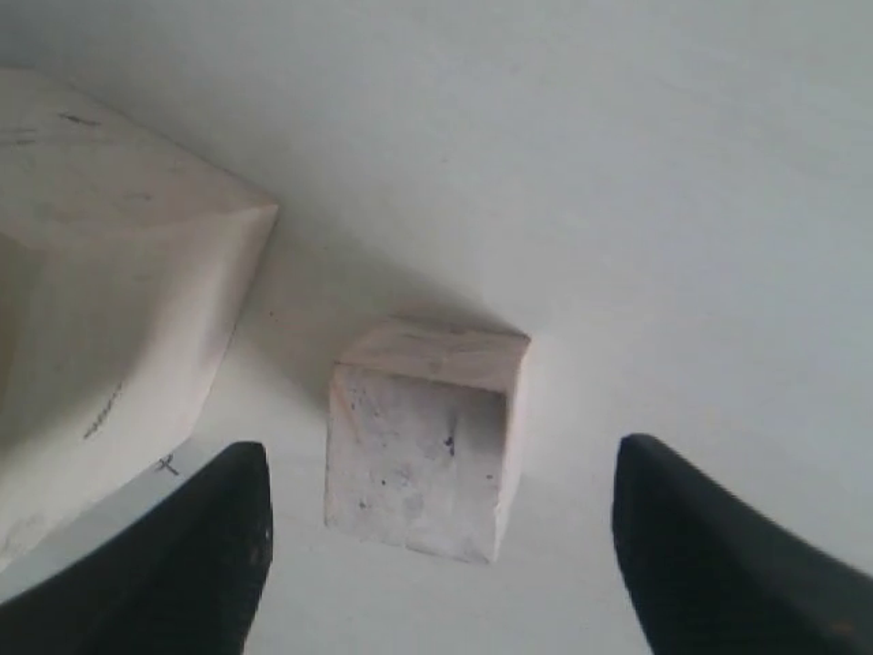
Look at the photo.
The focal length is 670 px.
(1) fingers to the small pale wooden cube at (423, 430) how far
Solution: The gap between the jaw tips and the small pale wooden cube at (423, 430) is about 0.7 inches.
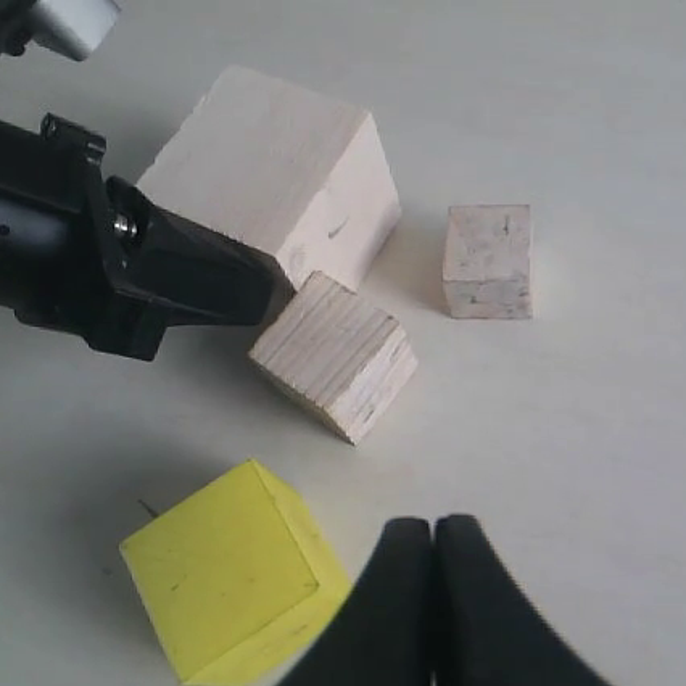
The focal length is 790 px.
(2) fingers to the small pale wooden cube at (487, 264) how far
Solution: The gap between the jaw tips and the small pale wooden cube at (487, 264) is about 9.7 inches.
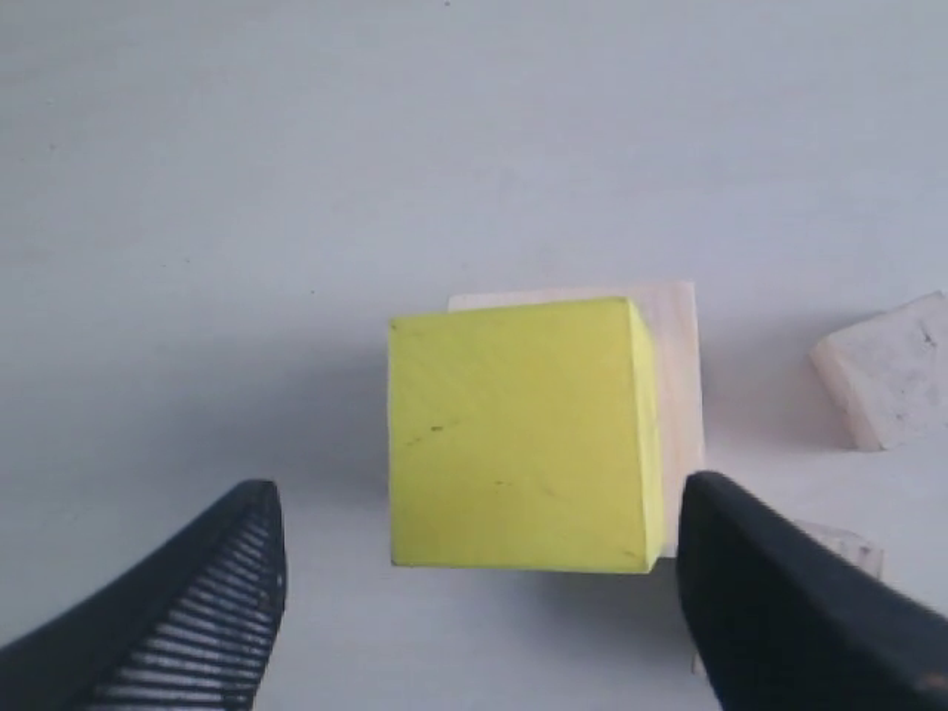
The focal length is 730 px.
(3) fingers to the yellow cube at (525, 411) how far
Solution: The gap between the jaw tips and the yellow cube at (525, 411) is about 2.0 inches.
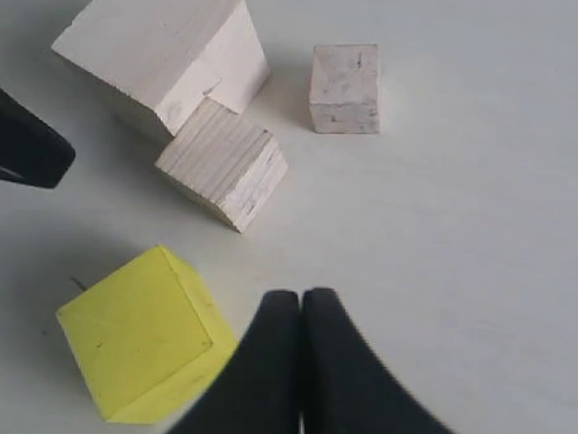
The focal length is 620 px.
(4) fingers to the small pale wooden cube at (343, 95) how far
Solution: The gap between the jaw tips and the small pale wooden cube at (343, 95) is about 9.6 inches.
